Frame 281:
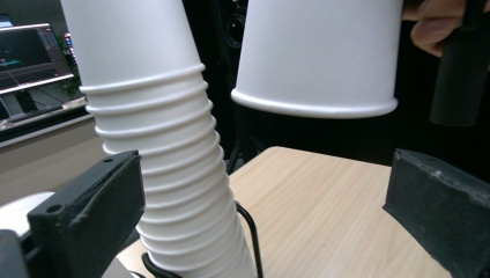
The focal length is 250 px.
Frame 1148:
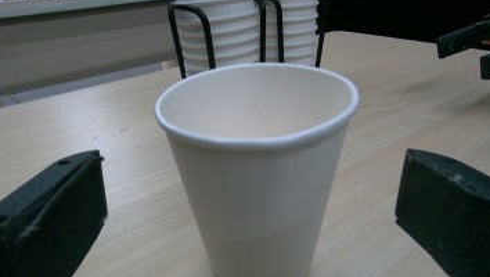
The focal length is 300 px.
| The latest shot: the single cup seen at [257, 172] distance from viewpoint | 4 inches |
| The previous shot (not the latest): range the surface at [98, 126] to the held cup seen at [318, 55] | 6 inches |
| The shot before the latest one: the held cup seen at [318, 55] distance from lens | 5 inches |
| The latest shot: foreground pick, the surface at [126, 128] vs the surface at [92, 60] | the surface at [126, 128] |
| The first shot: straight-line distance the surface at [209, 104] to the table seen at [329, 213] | 12 inches |
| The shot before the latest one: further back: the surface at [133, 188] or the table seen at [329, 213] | the table seen at [329, 213] |
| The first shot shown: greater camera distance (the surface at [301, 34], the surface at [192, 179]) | the surface at [192, 179] |
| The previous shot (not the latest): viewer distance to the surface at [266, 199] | 18 inches |
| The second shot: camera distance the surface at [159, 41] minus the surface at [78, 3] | 12 inches |
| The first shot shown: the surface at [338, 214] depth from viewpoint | 15 inches |
